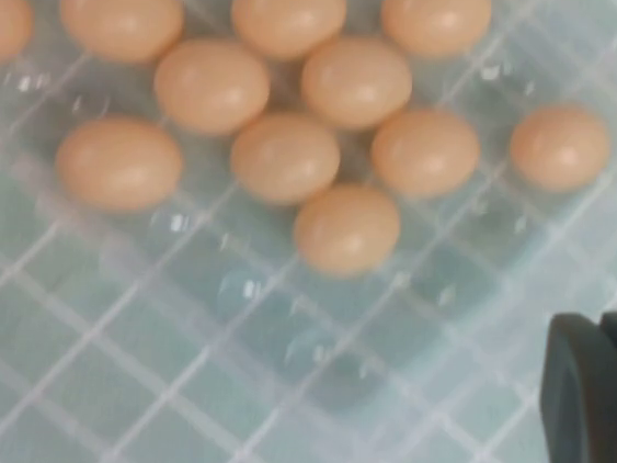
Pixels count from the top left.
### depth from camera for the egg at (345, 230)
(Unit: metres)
Somewhere near 0.295 metres.

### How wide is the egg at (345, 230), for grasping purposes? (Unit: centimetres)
Maybe 5.1 centimetres.

